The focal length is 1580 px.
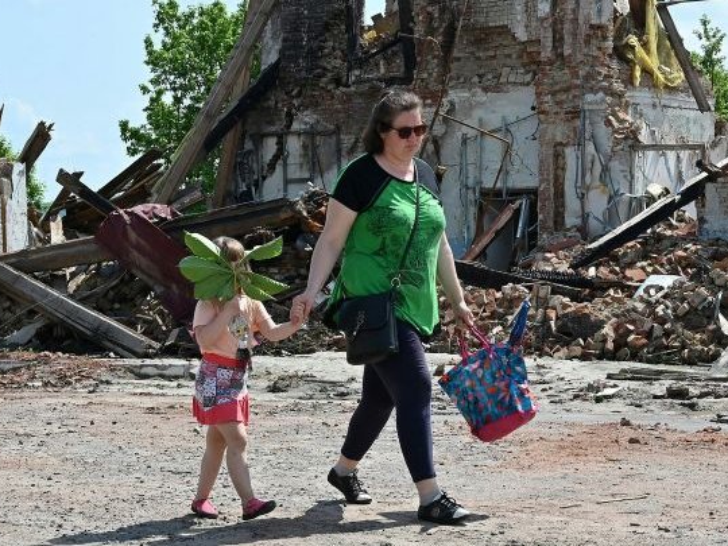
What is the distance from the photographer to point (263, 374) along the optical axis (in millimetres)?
16399

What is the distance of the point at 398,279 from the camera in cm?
727

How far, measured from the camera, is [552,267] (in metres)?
21.9

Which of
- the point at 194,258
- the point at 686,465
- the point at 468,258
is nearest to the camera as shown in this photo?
the point at 194,258

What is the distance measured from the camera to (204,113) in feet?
92.1

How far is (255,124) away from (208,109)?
2183 mm

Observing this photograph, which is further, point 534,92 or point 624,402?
point 534,92

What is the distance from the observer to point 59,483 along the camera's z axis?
27.8 ft

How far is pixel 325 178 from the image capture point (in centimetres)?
2923

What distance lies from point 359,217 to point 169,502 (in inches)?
69.7

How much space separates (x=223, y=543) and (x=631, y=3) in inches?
837

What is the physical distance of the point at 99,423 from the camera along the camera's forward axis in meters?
11.6

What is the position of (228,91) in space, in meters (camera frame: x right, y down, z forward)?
(-2.41, -3.24, 28.03)

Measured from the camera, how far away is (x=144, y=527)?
279 inches

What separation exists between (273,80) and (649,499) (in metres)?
23.1

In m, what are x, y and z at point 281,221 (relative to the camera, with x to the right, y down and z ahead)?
(-1.05, -0.65, 19.88)

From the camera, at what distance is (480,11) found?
26.5 meters

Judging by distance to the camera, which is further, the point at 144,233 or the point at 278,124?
the point at 278,124

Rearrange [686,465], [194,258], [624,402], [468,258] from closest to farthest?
[194,258]
[686,465]
[624,402]
[468,258]

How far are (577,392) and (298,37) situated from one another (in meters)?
17.1

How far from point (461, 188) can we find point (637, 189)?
3229 mm

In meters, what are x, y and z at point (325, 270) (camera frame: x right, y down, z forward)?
(-0.18, -0.01, 7.32)

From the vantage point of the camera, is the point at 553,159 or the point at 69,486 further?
the point at 553,159
